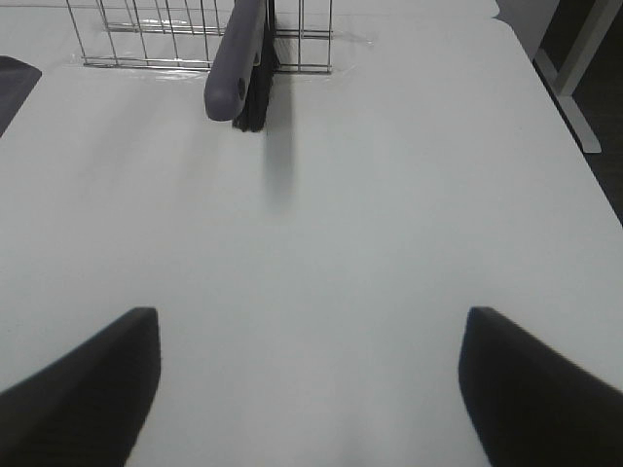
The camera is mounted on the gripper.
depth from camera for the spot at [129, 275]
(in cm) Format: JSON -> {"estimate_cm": 40}
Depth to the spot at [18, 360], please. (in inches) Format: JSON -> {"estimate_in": 14}
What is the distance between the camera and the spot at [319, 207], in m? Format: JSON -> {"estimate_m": 0.45}
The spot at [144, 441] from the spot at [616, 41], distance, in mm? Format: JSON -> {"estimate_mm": 2371}
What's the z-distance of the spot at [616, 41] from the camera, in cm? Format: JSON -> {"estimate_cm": 204}
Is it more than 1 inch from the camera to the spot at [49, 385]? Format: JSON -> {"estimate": true}
